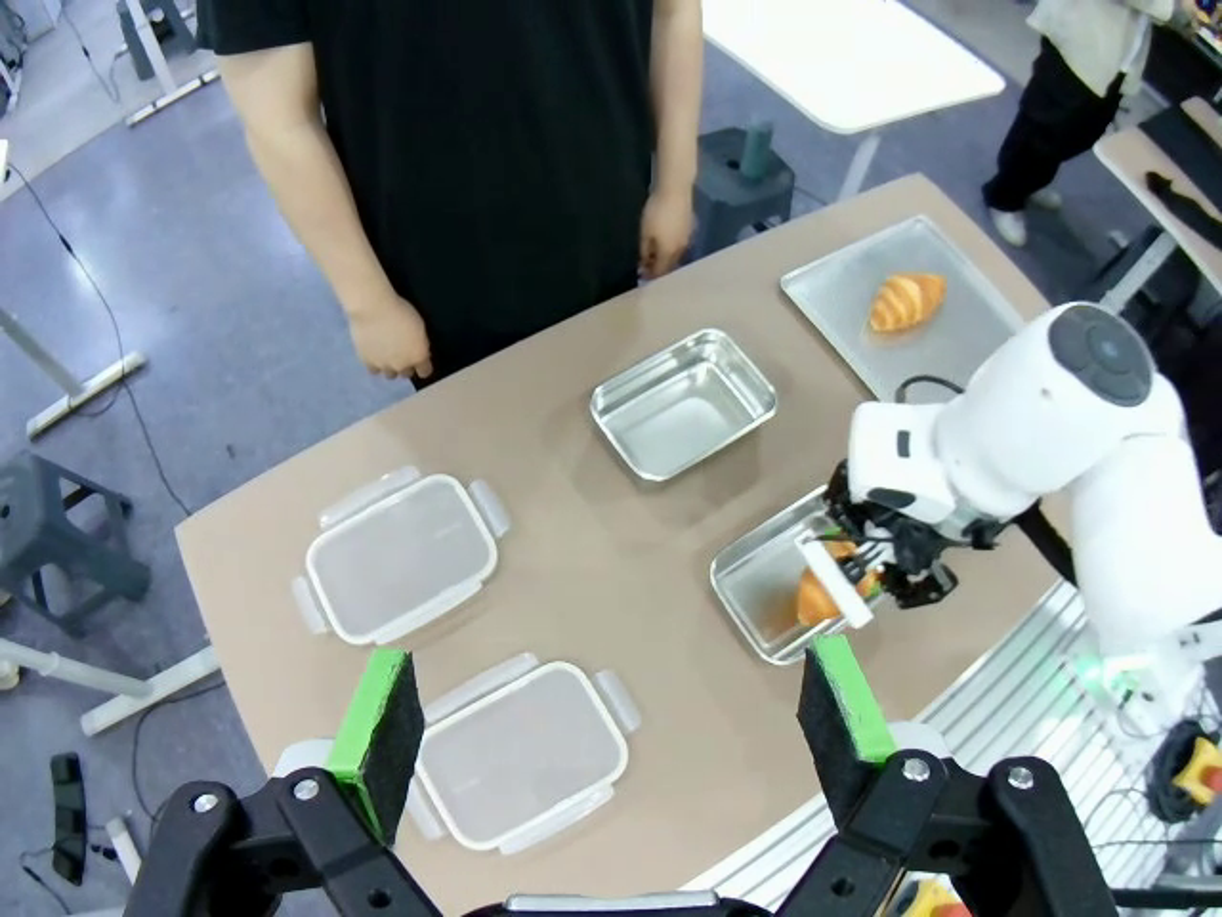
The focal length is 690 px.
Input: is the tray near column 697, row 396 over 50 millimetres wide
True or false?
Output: True
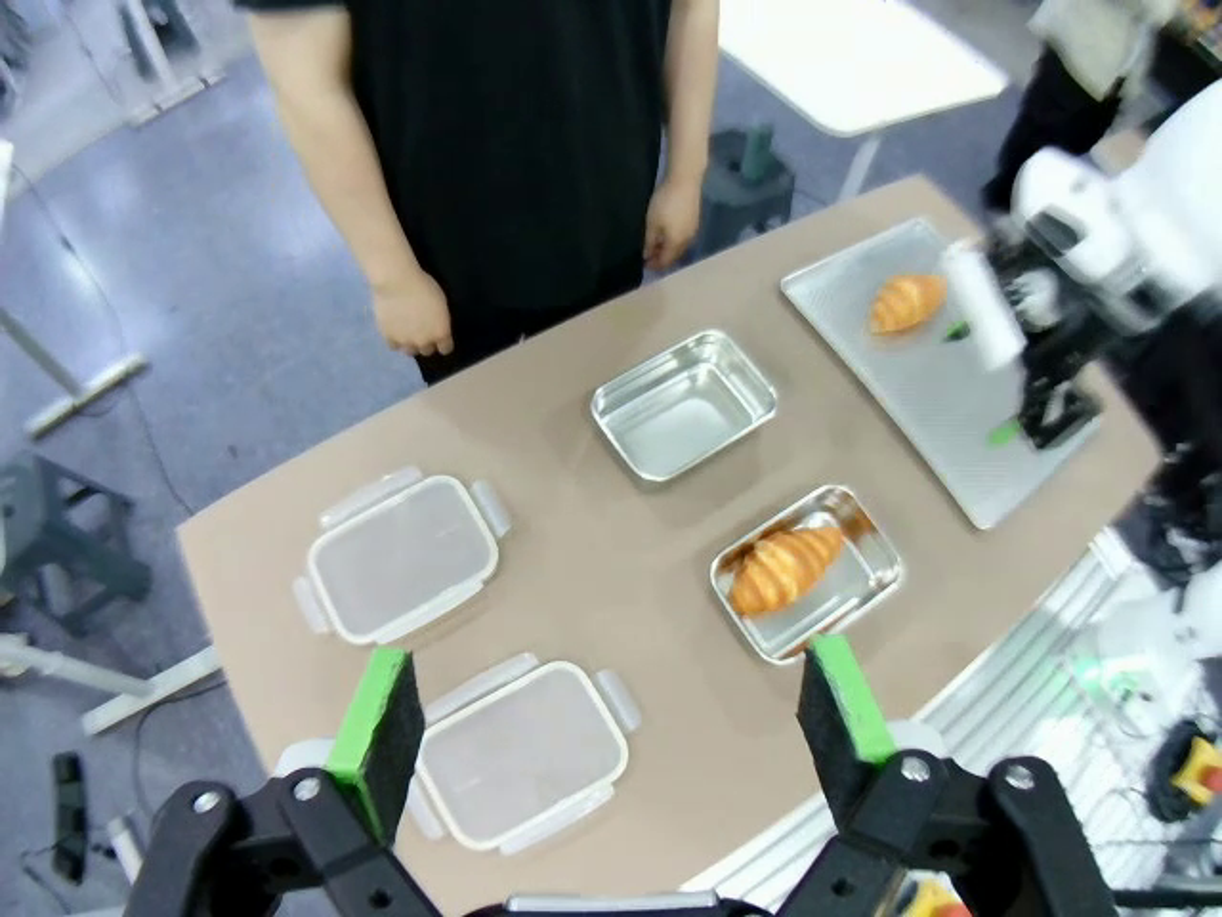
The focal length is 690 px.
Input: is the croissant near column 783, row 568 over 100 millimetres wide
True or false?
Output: False
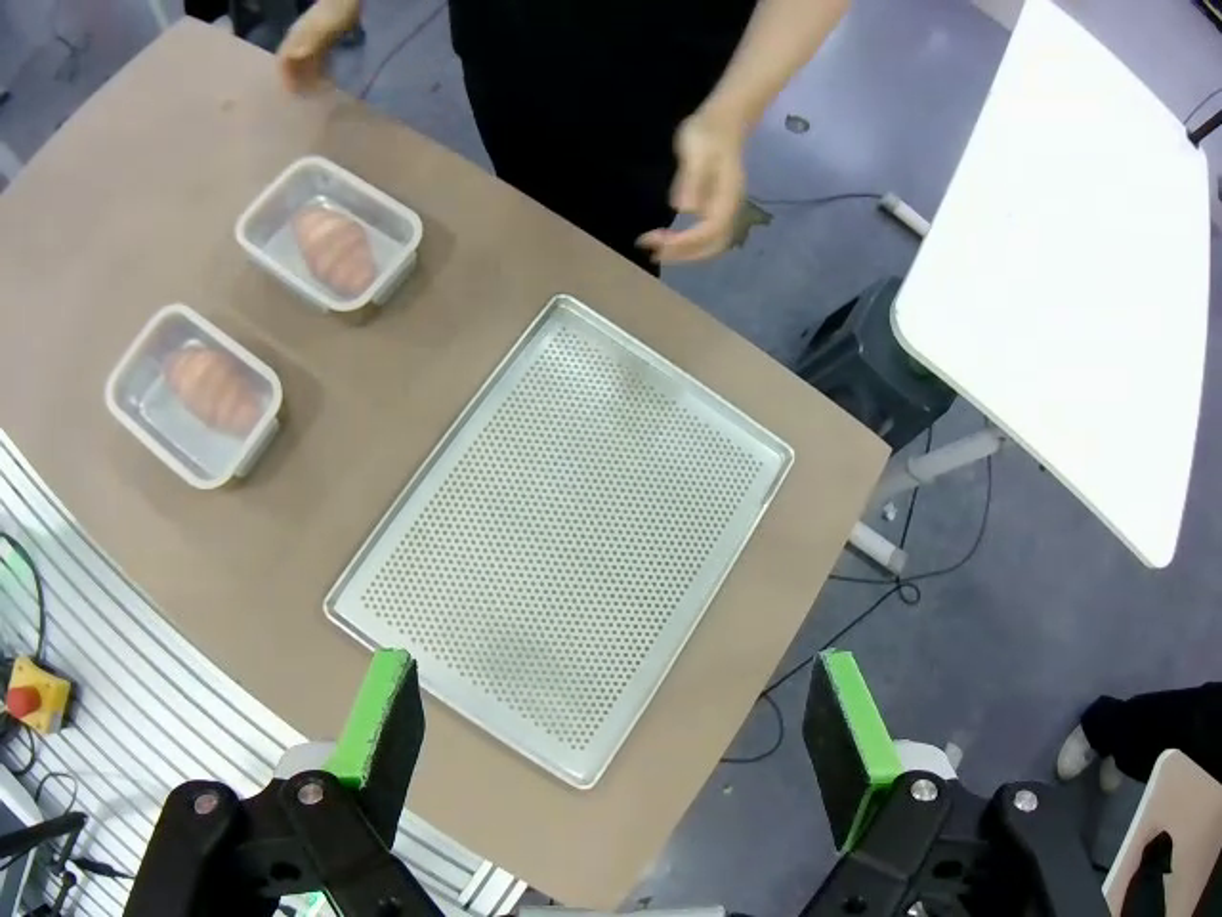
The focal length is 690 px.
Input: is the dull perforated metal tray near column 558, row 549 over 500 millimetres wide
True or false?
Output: False
